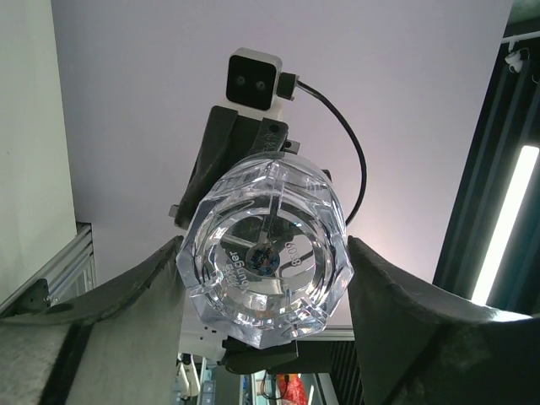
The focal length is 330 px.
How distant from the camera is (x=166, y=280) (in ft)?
0.347

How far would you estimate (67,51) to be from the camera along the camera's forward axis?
0.653m

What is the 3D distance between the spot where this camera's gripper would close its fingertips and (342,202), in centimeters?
70.5

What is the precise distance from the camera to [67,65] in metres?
0.662

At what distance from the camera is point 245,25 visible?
2.221 feet

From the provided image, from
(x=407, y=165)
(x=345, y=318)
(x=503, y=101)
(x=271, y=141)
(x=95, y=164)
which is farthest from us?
(x=503, y=101)

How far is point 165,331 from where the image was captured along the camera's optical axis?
0.104 metres

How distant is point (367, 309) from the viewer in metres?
0.105

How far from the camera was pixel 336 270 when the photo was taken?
11.7 cm

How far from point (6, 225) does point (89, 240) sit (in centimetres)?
29.4

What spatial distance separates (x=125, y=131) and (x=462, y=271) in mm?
2492

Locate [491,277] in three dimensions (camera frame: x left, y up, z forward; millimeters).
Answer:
(-1398, -473, 2075)

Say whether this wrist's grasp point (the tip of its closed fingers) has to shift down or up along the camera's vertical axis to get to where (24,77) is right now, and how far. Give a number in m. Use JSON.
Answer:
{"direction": "up", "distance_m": 0.221}

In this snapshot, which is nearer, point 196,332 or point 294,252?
point 294,252

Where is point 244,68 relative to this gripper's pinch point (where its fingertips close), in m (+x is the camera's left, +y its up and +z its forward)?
(0.021, 0.129, 0.119)

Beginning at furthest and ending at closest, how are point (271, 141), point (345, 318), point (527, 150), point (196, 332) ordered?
1. point (527, 150)
2. point (345, 318)
3. point (196, 332)
4. point (271, 141)

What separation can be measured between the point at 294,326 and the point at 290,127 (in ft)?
2.202

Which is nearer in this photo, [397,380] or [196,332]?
[397,380]

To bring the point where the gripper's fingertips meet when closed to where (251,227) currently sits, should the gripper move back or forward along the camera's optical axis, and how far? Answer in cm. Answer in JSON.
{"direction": "back", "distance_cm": 3.3}

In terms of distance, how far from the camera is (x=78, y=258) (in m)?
0.736

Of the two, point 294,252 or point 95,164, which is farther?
point 95,164

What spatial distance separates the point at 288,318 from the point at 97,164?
0.748 metres

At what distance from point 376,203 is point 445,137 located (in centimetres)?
23.3

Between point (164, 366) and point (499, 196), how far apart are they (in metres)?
2.629

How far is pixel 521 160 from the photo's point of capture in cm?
191.1

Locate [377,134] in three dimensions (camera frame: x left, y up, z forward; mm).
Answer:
(-252, 164, 786)

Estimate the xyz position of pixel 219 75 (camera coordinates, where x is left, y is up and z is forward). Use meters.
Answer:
(0.113, 0.274, 0.704)
